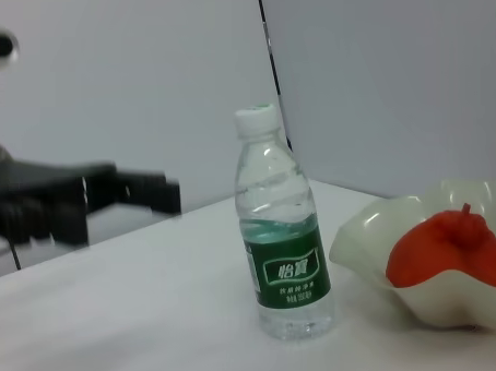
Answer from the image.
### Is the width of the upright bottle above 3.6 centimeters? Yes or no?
yes

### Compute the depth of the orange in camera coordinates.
roughly 46.1 centimeters

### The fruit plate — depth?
roughly 56.5 centimeters

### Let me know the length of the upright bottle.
roughly 17.7 centimeters

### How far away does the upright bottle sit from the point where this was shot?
roughly 48.1 centimeters

